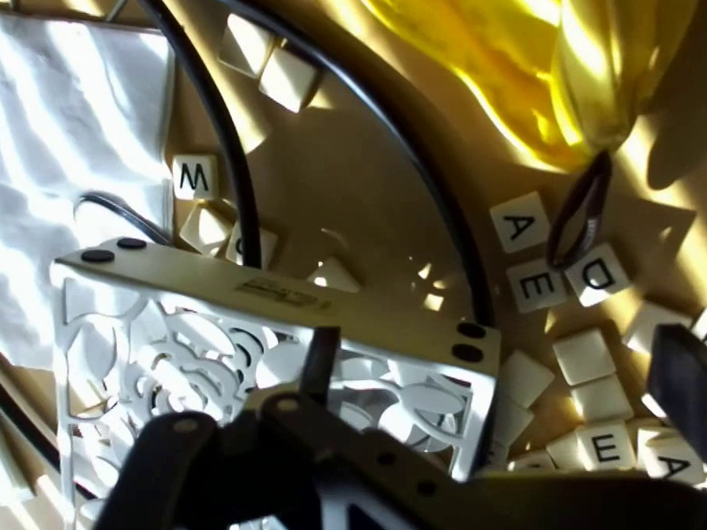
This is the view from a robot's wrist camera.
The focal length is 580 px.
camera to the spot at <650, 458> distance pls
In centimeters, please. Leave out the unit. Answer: 20.8
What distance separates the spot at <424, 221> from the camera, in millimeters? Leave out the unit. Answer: 225
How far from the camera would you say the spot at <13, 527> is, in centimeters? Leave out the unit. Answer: 33.5
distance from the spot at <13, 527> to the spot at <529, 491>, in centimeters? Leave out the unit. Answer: 34.6
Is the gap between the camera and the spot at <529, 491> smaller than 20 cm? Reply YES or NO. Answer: YES
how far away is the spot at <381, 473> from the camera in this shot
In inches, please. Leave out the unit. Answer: 3.4
